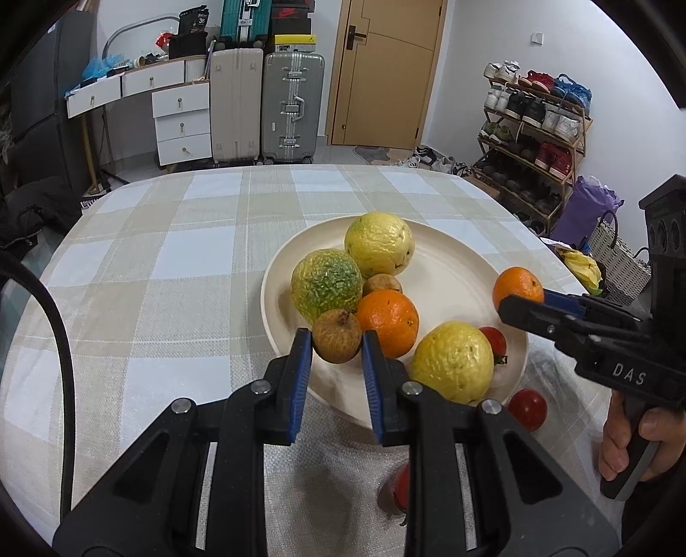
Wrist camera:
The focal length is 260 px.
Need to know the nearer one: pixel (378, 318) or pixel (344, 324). pixel (344, 324)
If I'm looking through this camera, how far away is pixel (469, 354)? approx. 11.2 cm
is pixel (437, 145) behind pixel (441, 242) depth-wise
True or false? true
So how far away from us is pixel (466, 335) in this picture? approx. 12.0 cm
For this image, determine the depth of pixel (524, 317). approx. 12.6 cm
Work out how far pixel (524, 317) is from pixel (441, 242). approx. 12.6 cm
